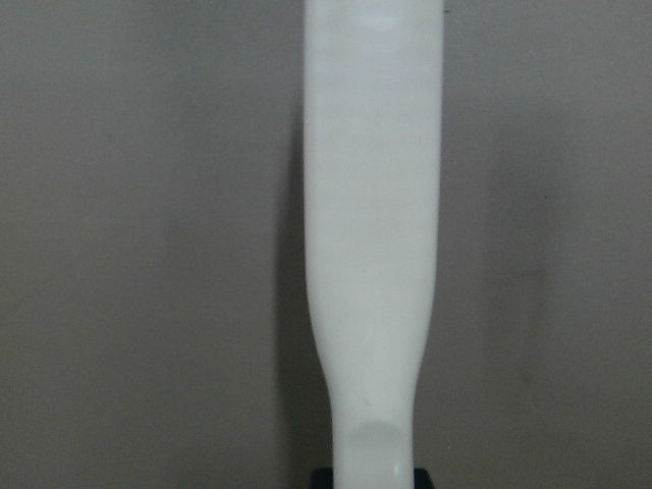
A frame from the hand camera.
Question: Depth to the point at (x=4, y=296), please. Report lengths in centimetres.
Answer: 27.2 cm.

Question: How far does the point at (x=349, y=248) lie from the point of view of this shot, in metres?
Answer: 0.115 m.

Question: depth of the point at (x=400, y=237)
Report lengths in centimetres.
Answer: 11.5 cm.

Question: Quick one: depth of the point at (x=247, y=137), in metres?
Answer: 0.257 m.

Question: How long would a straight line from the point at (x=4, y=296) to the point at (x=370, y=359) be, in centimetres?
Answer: 25.2 cm.

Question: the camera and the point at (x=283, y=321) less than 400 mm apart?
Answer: Yes.

